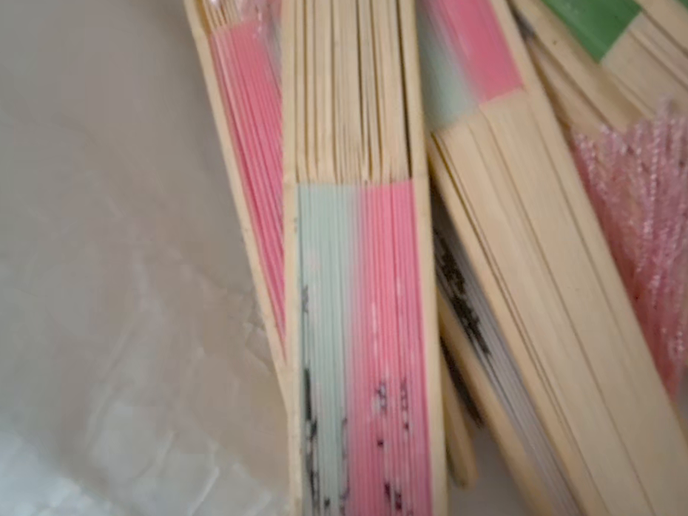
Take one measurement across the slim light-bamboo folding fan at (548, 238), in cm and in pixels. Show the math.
Real size ~ 2.7 cm
Edge pixels: (472, 270), (596, 219)
Apparent size = sqrt((596 - 472)**2 + (270 - 219)**2) = 134 px
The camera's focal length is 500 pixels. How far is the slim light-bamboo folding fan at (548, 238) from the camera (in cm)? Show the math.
Depth = focal length * real size / apparent size = 500 * 2.7 / 134 = 10.1 cm
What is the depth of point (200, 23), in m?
0.116
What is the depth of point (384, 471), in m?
0.093
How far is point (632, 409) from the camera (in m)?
0.099
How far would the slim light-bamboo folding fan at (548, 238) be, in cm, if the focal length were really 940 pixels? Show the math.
Depth = focal length * real size / apparent size = 940 * 2.7 / 134 = 18.9 cm
